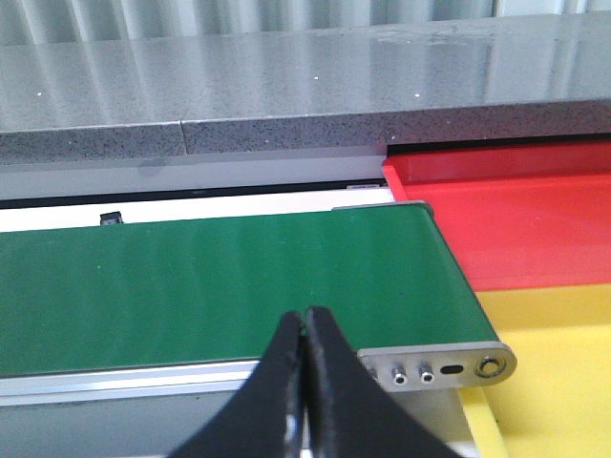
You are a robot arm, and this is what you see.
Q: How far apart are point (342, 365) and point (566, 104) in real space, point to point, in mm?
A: 502 mm
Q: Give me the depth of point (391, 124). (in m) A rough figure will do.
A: 0.50 m
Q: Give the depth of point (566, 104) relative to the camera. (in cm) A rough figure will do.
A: 49 cm
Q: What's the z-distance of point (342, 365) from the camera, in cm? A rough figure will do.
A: 9 cm
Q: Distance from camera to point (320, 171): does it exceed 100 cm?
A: no
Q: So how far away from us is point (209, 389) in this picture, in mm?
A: 244 mm
